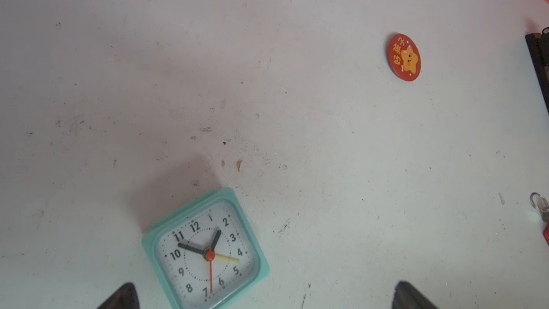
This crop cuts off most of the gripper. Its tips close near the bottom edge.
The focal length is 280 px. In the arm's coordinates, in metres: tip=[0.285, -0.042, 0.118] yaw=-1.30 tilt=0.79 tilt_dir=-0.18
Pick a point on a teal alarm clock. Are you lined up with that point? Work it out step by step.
Teal alarm clock: at (208, 259)
Spot straight below the gripper: (208, 263)
Error right in the image ~ 0.000 m
Error up in the image ~ 0.002 m
Image right, in the arm's axes = (cos(yaw), sin(yaw)) = (cos(-1.30), sin(-1.30)) = (0.267, -0.964)
Image up, in the arm's axes = (-sin(yaw), cos(yaw)) = (0.964, 0.267)
Move = error right * image right + error up * image up = 0.000 * (0.267, -0.964) + 0.002 * (0.964, 0.267) = (0.002, 0.001) m
Goal = tip + move = (0.285, -0.042) + (0.002, 0.001) = (0.287, -0.041) m
Length of the move = sqrt(0.002**2 + 0.001**2) = 0.002 m
Lined up (within 0.02 m)? 0.002 < 0.02, so yes
